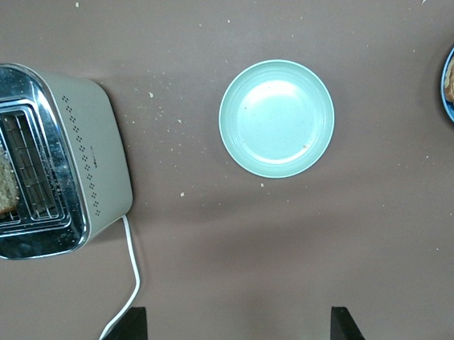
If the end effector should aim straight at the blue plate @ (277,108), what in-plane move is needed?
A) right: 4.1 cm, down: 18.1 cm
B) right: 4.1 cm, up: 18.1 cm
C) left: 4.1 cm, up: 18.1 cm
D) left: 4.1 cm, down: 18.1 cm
B
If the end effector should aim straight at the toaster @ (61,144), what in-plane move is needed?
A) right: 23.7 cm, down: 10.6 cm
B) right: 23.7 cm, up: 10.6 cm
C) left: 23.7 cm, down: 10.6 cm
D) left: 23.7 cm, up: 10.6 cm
D
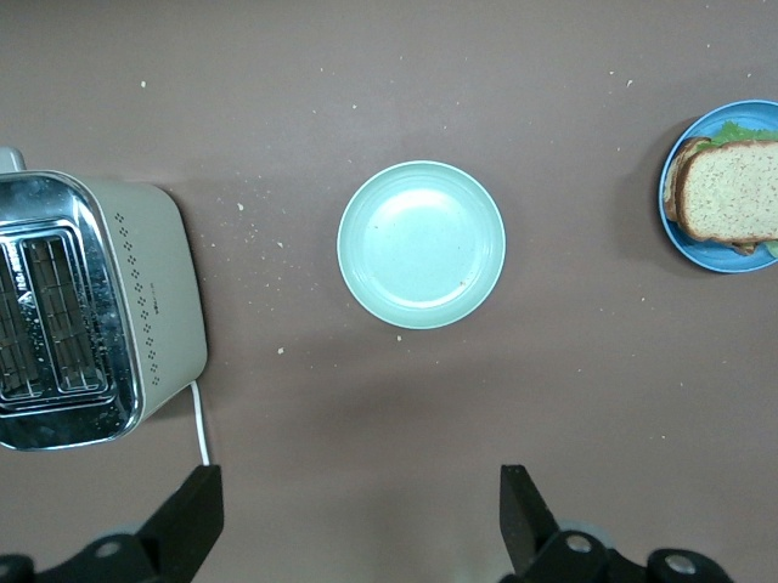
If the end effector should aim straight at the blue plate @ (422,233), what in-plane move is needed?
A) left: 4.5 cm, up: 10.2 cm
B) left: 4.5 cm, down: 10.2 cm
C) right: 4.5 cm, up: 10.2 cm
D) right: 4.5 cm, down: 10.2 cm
C
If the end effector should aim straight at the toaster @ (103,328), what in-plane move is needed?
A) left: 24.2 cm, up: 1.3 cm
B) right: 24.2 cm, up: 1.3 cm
A
